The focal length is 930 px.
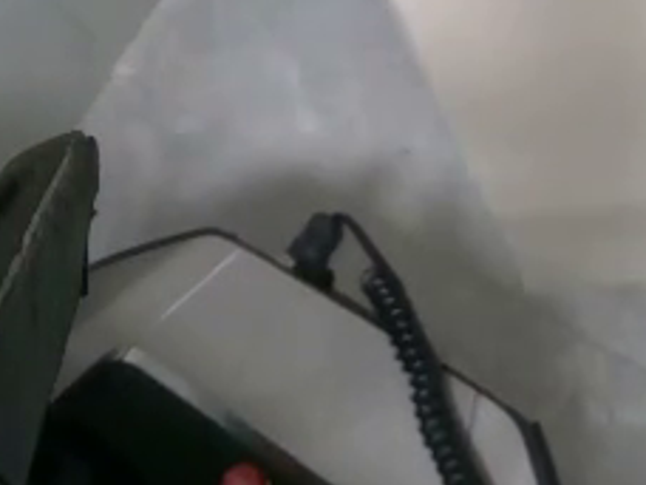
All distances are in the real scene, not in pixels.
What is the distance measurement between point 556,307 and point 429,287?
0.361 feet

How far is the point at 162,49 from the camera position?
943mm

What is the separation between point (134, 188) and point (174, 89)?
0.106m

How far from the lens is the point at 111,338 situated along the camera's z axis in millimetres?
606

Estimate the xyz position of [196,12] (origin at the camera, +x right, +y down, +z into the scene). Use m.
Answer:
(-0.125, -0.233, 0.943)

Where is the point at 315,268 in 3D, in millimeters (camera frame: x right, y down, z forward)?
(-3, 16, 619)

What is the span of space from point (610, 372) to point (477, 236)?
15.6 cm

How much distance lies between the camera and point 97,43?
0.909 m

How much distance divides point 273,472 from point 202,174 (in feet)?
1.337

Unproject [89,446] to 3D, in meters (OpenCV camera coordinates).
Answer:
(-0.145, 0.127, 0.603)

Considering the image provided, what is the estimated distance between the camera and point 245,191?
88.6cm

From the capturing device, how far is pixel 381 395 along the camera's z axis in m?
0.564

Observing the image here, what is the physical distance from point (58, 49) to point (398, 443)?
1.732 feet

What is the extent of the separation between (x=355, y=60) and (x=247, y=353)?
38.2 cm

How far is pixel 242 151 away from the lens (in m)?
0.896

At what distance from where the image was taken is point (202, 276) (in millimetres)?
609

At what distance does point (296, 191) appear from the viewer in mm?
868

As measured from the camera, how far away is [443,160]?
2.690ft
